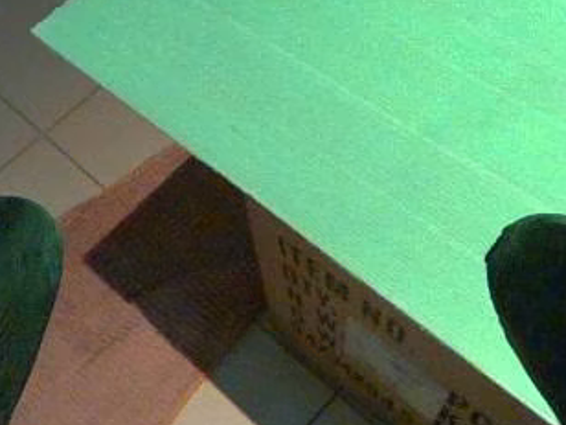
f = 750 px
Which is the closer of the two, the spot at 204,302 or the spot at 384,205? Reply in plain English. The spot at 384,205 is the nearer one.
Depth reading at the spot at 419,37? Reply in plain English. Maybe 393 mm.
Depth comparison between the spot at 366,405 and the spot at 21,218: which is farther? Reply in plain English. Farther: the spot at 366,405
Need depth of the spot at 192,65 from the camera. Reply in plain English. The depth is 397 mm.
